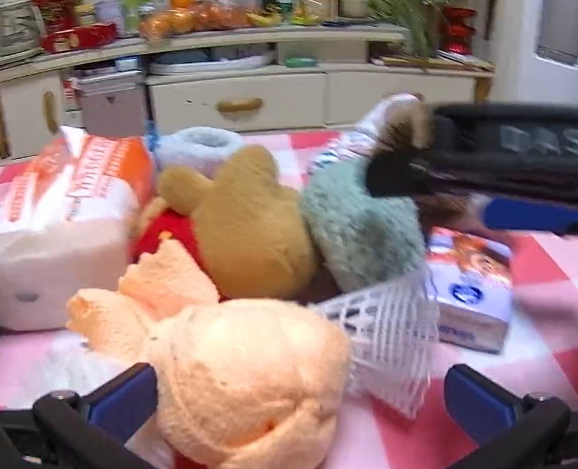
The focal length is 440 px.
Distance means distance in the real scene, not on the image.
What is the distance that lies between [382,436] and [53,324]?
0.172 m

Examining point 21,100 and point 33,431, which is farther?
point 21,100

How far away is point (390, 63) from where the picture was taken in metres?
1.255

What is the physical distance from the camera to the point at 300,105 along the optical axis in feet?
4.185

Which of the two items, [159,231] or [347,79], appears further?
[347,79]

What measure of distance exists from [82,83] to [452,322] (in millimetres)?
1258

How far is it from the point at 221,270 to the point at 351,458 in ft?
0.316

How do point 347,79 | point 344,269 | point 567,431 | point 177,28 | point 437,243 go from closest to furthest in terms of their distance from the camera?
1. point 567,431
2. point 344,269
3. point 437,243
4. point 177,28
5. point 347,79

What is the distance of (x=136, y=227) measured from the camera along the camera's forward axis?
0.208 metres

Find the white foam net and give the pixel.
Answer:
[380,341]

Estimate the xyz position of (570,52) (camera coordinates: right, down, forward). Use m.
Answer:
(0.902, -0.612, 1.133)

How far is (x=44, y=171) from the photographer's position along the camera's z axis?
0.213 meters

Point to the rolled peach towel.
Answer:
[247,383]

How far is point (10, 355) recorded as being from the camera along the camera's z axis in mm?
194

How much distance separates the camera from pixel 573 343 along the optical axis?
0.197 m

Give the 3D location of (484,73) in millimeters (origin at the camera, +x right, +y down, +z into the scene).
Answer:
(630, -539, 1279)

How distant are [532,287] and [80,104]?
1.278m

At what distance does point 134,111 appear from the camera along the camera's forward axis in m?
1.203

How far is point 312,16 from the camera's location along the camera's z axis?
1218 mm
